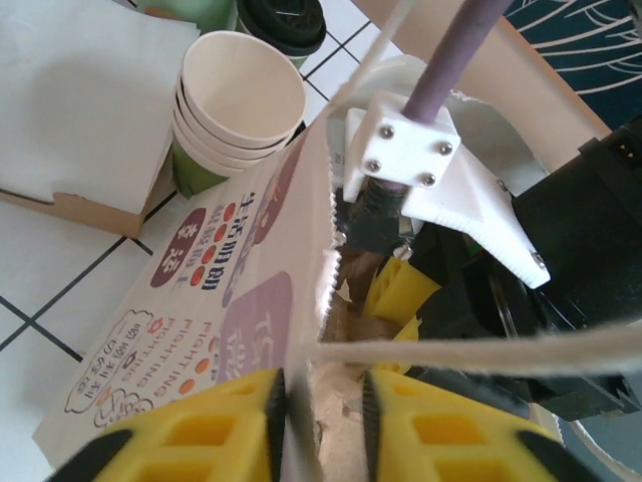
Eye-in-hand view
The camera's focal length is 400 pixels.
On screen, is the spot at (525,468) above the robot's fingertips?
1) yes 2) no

2

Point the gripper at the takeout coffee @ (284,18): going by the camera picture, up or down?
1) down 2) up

2

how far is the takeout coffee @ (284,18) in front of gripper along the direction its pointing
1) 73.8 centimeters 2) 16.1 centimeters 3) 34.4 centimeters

3

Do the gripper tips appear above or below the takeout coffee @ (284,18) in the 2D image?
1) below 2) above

1

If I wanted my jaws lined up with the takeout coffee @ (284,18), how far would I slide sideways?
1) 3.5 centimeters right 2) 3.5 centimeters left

2

